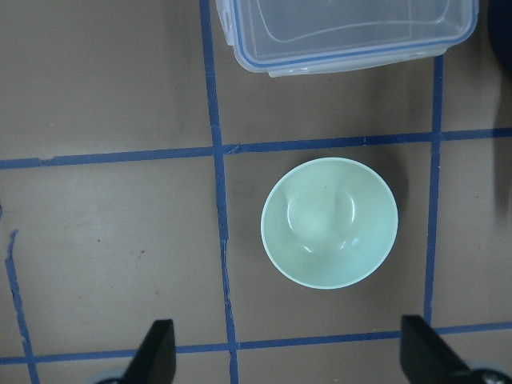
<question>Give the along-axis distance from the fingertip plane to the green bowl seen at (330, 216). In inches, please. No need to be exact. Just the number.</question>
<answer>10</answer>
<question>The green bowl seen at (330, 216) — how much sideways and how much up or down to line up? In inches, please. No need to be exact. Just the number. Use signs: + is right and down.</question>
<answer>3, 0</answer>
